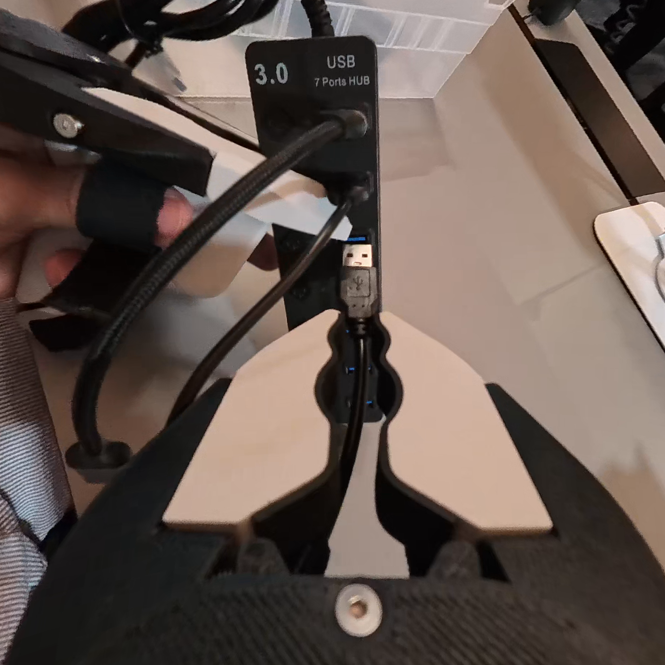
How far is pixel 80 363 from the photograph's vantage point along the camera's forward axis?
20.6cm

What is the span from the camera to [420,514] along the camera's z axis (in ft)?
0.222

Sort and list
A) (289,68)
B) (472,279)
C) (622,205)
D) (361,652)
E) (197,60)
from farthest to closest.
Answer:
(622,205) > (472,279) > (197,60) > (289,68) > (361,652)

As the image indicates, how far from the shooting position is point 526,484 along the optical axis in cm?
6.9

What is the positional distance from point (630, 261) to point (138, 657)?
498 mm

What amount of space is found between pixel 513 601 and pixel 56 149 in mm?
178

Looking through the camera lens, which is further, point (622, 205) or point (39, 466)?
point (622, 205)

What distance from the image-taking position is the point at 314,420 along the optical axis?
85 mm

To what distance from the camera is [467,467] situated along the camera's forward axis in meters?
0.072

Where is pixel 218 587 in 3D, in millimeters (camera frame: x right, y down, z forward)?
(-15, 34, 53)

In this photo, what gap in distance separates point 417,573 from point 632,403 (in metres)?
0.252

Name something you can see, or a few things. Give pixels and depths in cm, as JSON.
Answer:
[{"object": "grey table", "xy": [500, 276], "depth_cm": 32.8}, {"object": "blue port", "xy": [359, 238], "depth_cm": 15.5}, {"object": "black USB plug", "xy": [357, 281], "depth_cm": 14.9}, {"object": "hub", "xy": [314, 74], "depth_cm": 13.5}]

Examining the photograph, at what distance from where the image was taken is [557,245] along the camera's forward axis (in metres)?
0.369

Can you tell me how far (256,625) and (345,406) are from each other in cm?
13.0

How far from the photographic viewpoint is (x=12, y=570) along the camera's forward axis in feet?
0.798

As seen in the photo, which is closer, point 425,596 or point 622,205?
point 425,596

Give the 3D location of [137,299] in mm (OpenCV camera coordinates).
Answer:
(-45, -7, 95)

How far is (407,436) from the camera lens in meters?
0.080
